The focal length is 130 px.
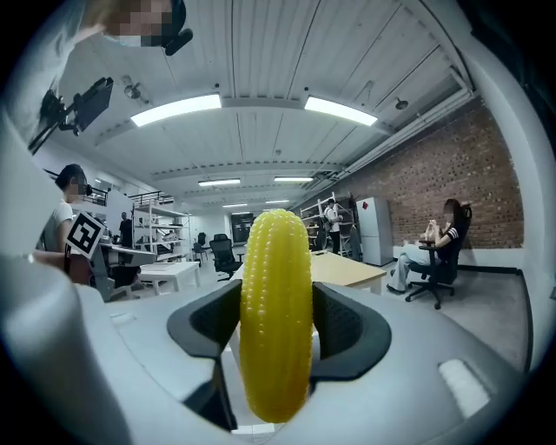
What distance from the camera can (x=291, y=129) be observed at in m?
2.142

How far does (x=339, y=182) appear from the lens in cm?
418.1

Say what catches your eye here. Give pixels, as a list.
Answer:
- corn cob (274,312)

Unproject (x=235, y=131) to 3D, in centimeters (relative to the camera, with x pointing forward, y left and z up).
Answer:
(202.5, 76.6, 151.0)

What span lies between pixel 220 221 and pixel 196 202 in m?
1.292

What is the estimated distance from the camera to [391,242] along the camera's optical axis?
2382 millimetres

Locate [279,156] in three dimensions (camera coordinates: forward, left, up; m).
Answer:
(3.062, -0.006, 1.476)

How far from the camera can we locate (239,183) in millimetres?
4391

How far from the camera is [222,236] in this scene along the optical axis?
2.816 m

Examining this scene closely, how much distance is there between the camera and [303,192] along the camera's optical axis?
210.44 inches

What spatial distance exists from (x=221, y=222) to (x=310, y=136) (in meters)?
4.708

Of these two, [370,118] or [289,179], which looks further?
[289,179]

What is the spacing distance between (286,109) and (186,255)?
4.826 meters

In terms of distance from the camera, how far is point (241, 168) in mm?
3149

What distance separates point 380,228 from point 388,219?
413mm

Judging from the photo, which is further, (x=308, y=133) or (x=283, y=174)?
(x=283, y=174)

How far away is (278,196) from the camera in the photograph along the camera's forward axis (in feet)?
17.594

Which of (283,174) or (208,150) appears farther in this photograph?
(283,174)
